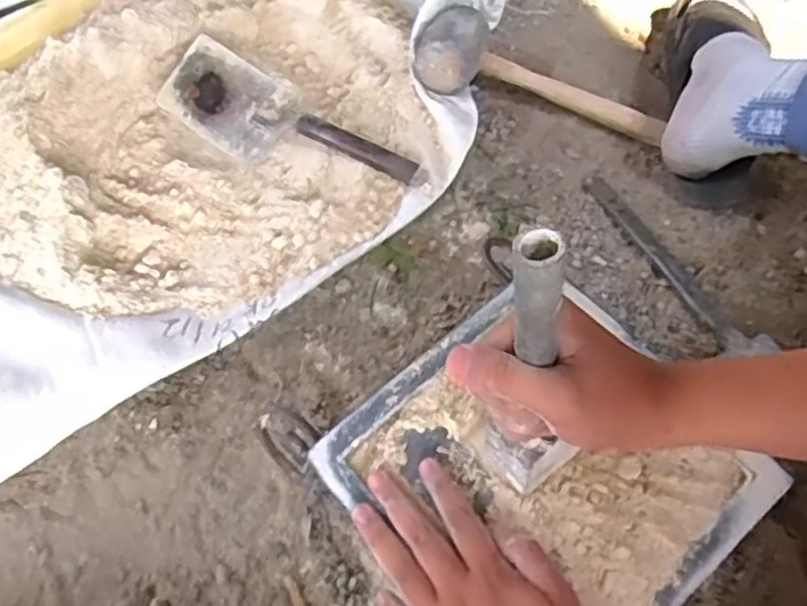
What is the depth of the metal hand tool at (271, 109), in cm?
80.3
